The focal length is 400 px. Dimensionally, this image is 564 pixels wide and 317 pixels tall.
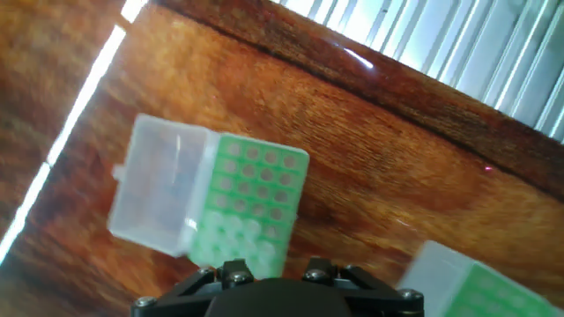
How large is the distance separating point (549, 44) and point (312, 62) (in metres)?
0.307

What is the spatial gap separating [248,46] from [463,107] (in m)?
0.285

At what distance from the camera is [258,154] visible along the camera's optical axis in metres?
0.366

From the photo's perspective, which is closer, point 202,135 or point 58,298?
point 202,135

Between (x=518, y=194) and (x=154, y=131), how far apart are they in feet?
1.473

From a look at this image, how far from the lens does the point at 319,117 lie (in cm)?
50.4

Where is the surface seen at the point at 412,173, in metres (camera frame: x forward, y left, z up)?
(0.506, -0.163, -0.024)

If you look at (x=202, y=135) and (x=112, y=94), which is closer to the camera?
(x=202, y=135)

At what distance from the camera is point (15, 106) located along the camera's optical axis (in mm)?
498

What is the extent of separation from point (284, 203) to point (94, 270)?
0.951ft

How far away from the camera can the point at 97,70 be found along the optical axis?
19.69 inches

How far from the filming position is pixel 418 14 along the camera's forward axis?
1.674 ft

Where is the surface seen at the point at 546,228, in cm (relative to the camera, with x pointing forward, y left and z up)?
(50.8, -33.4, -9.4)

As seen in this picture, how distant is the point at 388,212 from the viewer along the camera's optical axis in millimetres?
506

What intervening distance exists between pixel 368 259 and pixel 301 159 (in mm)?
209

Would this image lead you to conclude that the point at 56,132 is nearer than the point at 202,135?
No

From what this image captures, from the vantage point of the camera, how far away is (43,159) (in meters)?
0.499

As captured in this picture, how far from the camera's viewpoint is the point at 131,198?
16.68 inches

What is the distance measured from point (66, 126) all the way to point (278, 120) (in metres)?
0.264

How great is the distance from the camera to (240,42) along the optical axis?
50.4 centimetres

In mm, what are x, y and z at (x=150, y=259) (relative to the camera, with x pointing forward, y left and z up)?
(501, 168, -131)
